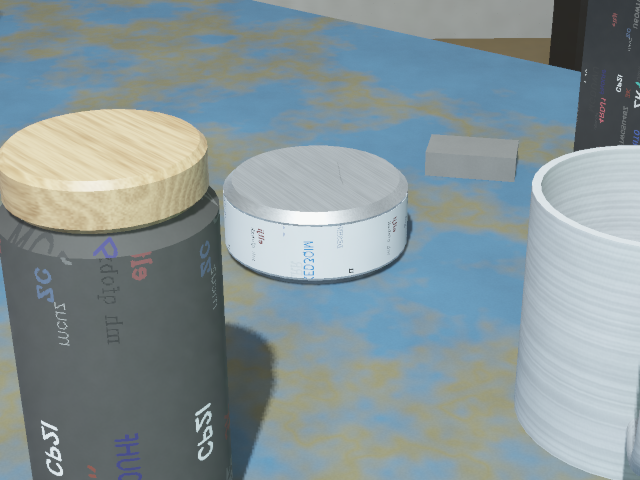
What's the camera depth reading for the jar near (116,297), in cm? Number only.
30.4

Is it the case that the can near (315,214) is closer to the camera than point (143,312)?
No

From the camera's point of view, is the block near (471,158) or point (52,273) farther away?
block near (471,158)

